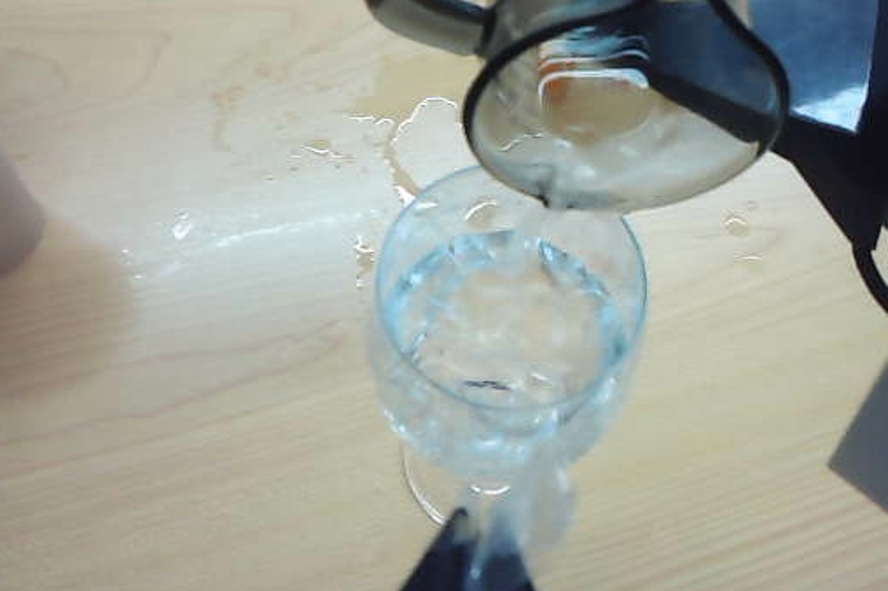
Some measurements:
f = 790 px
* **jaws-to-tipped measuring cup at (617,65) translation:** Right 0.8 inches, up 1.3 inches, forward 3.0 inches.
